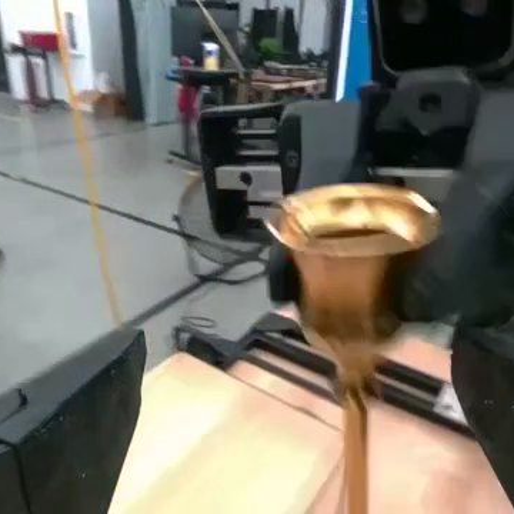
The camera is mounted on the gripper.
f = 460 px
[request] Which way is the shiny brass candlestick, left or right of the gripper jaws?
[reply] right
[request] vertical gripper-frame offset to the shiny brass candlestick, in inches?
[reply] 1.1 inches up
